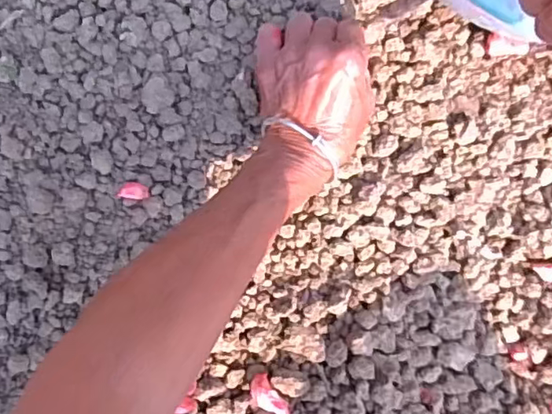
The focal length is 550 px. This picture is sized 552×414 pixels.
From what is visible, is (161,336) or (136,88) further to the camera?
(136,88)

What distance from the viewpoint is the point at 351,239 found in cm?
44.9

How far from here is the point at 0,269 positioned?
411 mm

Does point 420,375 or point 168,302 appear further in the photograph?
point 420,375

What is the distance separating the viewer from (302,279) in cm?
45.2

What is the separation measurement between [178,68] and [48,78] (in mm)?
108

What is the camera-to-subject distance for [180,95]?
0.448 metres

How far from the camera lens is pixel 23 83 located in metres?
0.421

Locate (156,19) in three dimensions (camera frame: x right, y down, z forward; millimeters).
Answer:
(-100, -155, 444)

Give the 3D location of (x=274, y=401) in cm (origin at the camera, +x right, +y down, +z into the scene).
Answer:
(-0.4, 14.7, 42.1)

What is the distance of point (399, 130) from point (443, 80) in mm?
54

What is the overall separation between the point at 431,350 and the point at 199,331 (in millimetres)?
231

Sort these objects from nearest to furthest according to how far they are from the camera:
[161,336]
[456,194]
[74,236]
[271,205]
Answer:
[161,336]
[271,205]
[74,236]
[456,194]

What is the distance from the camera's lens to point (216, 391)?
0.432 m

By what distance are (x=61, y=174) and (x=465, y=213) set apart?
0.322 metres

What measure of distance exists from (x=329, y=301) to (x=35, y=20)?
0.335m

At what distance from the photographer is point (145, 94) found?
0.430 metres

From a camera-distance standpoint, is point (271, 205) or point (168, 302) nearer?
point (168, 302)

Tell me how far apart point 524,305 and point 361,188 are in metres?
0.157

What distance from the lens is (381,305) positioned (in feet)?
1.453

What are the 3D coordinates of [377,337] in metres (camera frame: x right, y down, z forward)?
(0.073, 0.100, 0.442)

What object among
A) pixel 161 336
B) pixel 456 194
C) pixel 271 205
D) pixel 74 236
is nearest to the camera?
pixel 161 336

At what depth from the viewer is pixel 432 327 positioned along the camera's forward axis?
451mm
